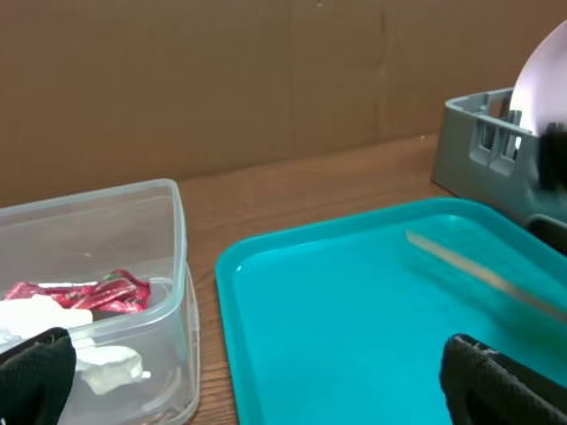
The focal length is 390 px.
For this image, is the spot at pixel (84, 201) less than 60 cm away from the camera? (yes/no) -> Yes.
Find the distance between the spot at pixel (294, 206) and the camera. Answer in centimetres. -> Approximately 49.6 cm.
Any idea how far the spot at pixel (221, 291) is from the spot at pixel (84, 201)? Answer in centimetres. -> roughly 14.5 cm
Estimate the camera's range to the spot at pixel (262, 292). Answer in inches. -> It's roughly 14.1 in from the lens.
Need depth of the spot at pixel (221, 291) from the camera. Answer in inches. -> Roughly 13.5 in from the viewpoint.
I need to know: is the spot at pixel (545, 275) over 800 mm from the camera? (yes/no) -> No.
